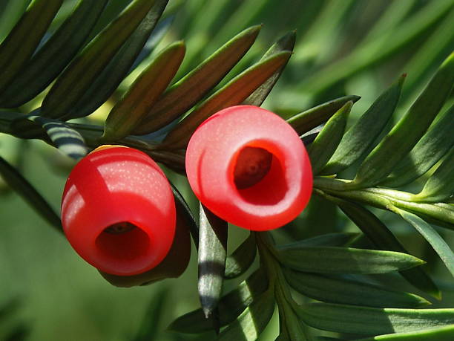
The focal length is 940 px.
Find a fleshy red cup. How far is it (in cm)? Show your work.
Position in the image: (119, 210)
Endpoints: (102, 149), (136, 273)
Apparent size = sqrt((136 - 102)^2 + (273 - 149)^2) = 129 px
Actual size: about 1.0 cm
Distance from the camera = focal length * actual size / apparent size = 940 * 1.0 / 129 = 7.3 cm
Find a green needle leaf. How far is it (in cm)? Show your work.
Position in the image: (346, 260)
Endpoints: (277, 257), (423, 263)
Apparent size = sqrt((423 - 277)^2 + (263 - 257)^2) = 146 px
Actual size: about 1.3 cm
Distance from the camera = focal length * actual size / apparent size = 940 * 1.3 / 146 = 8.4 cm
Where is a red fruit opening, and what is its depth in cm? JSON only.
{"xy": [260, 177], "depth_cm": 7.7}
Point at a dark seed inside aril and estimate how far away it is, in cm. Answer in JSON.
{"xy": [251, 166], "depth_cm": 7.6}
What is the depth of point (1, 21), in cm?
11.0
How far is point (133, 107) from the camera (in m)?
0.082
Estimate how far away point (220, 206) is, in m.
0.074
